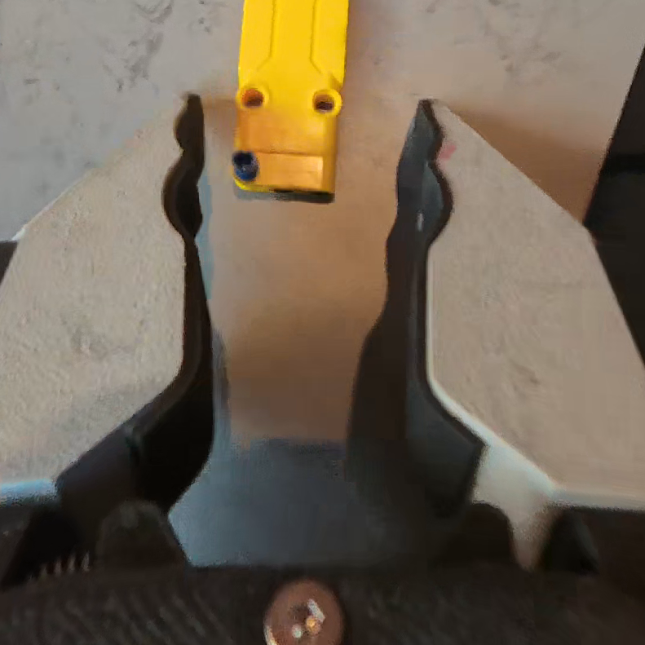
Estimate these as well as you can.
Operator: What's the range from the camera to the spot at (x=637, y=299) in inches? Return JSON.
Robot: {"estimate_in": 3.4}
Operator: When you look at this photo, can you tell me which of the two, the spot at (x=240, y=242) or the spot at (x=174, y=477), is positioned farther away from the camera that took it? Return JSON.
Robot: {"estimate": "spot at (x=240, y=242)"}
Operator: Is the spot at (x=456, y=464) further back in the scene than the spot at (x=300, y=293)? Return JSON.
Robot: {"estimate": false}
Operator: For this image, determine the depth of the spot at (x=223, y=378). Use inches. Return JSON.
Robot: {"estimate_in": 5.9}
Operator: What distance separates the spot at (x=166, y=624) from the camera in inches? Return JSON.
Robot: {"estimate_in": 2.2}
